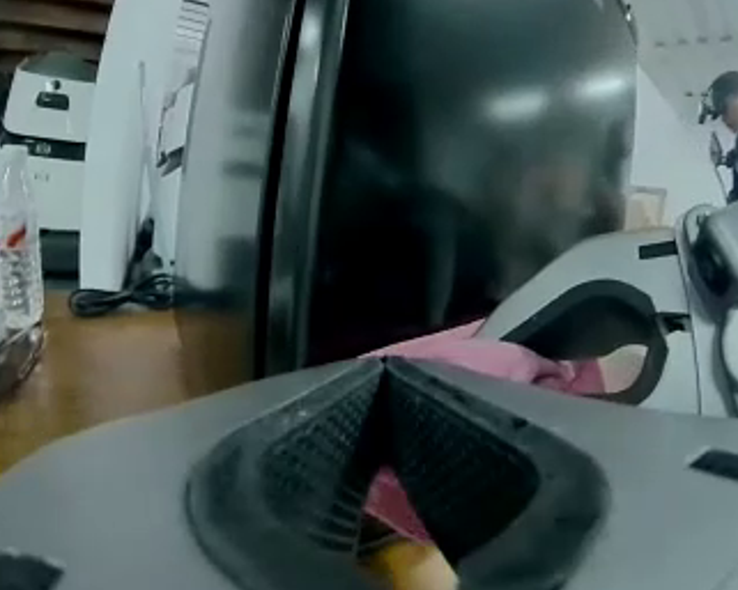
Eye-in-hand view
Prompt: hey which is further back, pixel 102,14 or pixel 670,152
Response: Pixel 670,152

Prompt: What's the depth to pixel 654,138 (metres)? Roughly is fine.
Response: Approximately 4.1m

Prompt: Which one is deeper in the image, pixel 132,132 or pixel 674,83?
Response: Pixel 674,83

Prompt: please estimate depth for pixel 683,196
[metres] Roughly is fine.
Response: Approximately 4.0m

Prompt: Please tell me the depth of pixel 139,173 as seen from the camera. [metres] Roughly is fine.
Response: Approximately 1.2m

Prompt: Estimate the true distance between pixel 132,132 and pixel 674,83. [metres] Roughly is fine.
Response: Approximately 5.9m

